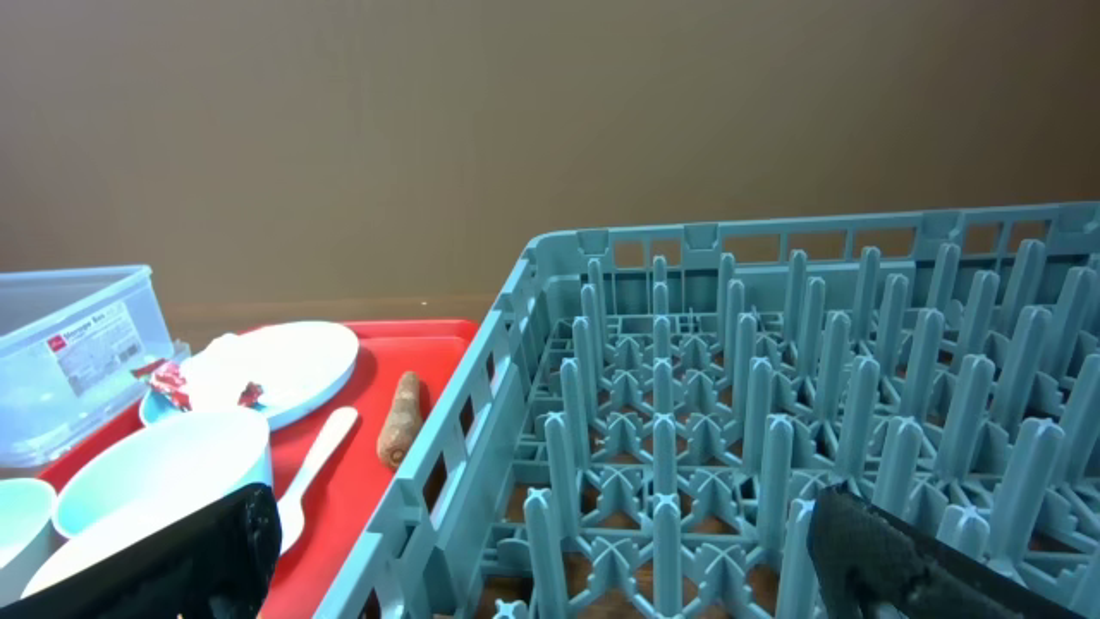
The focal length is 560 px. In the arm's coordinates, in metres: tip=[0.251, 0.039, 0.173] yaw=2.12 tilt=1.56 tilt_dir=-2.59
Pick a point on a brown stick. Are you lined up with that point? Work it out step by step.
Brown stick: pixel (403, 423)
Spot straight below the gripper: below the image
Gap right in the image ~ -0.116 m
Gap up in the image ~ 0.245 m
Image right, in the arm's axes = (cos(yaw), sin(yaw)) = (cos(2.12), sin(2.12)) = (-0.522, 0.853)
Image up, in the arm's axes = (-sin(yaw), cos(yaw)) = (-0.853, -0.522)
Move = gap right * image right + gap up * image up = -0.116 * (-0.522, 0.853) + 0.245 * (-0.853, -0.522) = (-0.148, -0.227) m
New position = tip + move = (0.251, 0.039) + (-0.148, -0.227) = (0.103, -0.188) m
Length of the move = sqrt((-0.148)**2 + (-0.227)**2) = 0.271 m
Lined up (within 0.02 m)? 0.271 >= 0.02, so no
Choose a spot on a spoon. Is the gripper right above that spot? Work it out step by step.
Spoon: pixel (341, 420)
Spot straight below the gripper: below the image
Gap right in the image ~ -0.182 m
Gap up in the image ~ 0.289 m
Image right, in the arm's axes = (cos(yaw), sin(yaw)) = (cos(2.12), sin(2.12)) = (-0.522, 0.853)
Image up, in the arm's axes = (-sin(yaw), cos(yaw)) = (-0.853, -0.522)
Move = gap right * image right + gap up * image up = -0.182 * (-0.522, 0.853) + 0.289 * (-0.853, -0.522) = (-0.152, -0.306) m
New position = tip + move = (0.251, 0.039) + (-0.152, -0.306) = (0.099, -0.267) m
Length of the move = sqrt((-0.152)**2 + (-0.306)**2) = 0.342 m
Lined up (within 0.02 m)? 0.342 >= 0.02, so no
